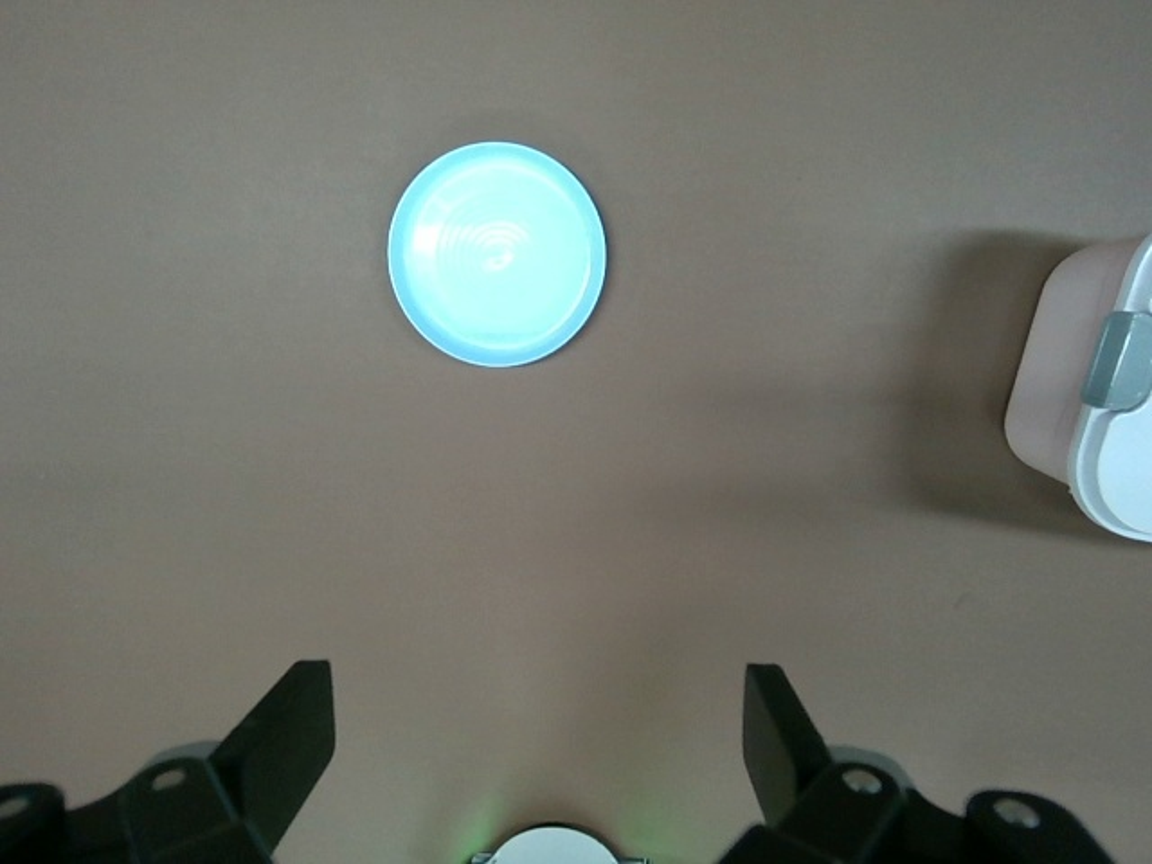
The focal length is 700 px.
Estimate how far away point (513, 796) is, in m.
0.715
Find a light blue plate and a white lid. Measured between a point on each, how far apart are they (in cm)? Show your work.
Light blue plate: pixel (497, 256), depth ≈ 60.0 cm
White lid: pixel (1109, 463), depth ≈ 47.6 cm
Gap in the image plane ≈ 47.0 cm
Depth gap = 60.0 - 47.6 = 12.4 cm
Distance = sqrt(gap in the image plane^2 + depth gap^2) = sqrt(47.0^2 + 12.4^2) = 48.6 cm
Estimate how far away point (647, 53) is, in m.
0.572
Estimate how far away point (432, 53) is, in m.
0.575
